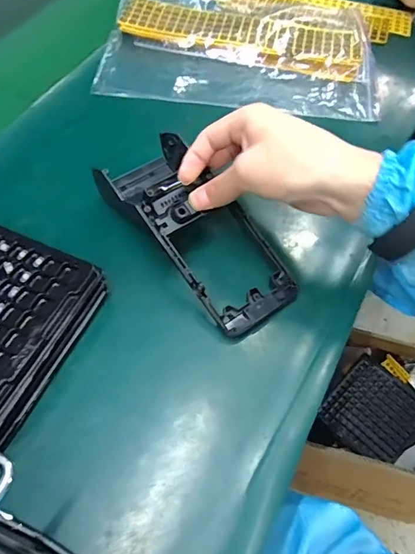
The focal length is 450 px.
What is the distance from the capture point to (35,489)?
0.854 ft

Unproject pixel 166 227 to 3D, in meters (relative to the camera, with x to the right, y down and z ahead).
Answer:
(-0.031, -0.037, 0.345)

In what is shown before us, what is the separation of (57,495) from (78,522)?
0.021 m

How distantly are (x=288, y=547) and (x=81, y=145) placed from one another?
456 mm

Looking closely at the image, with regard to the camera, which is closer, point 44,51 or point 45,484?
point 45,484

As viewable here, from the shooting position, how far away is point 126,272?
380 millimetres

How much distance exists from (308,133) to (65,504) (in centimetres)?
27.8

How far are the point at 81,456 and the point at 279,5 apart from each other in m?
0.566

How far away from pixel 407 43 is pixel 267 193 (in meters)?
0.398

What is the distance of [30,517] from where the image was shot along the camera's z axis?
24.8cm

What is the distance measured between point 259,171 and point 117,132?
0.779 ft

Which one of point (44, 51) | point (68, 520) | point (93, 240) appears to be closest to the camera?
point (68, 520)

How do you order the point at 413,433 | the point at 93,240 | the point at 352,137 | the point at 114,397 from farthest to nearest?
1. the point at 413,433
2. the point at 352,137
3. the point at 93,240
4. the point at 114,397

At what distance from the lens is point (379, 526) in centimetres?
89.9

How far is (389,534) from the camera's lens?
2.923 feet

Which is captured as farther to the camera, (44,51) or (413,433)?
(413,433)

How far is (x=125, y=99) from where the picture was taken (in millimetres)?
484

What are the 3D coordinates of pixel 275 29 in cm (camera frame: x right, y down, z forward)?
(7.7, -27.6, 52.9)

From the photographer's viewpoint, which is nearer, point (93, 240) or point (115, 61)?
point (93, 240)

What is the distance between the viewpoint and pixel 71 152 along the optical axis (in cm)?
47.7

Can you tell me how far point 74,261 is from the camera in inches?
12.78

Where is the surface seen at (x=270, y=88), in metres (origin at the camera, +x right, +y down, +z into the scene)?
(0.067, -0.200, 0.499)

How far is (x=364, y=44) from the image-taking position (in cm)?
51.9
